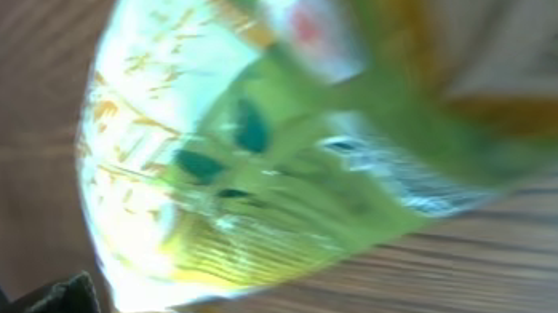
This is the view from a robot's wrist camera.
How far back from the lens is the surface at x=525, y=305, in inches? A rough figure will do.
It's about 5 in away.
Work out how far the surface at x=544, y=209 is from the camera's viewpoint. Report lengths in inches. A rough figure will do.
It's roughly 5 in from the lens.
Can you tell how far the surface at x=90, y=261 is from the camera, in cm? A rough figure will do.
The depth is 30 cm.
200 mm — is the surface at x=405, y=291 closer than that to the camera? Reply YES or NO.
YES.
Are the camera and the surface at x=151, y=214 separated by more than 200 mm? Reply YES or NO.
NO.
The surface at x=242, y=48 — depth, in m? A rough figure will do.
Its depth is about 0.09 m.
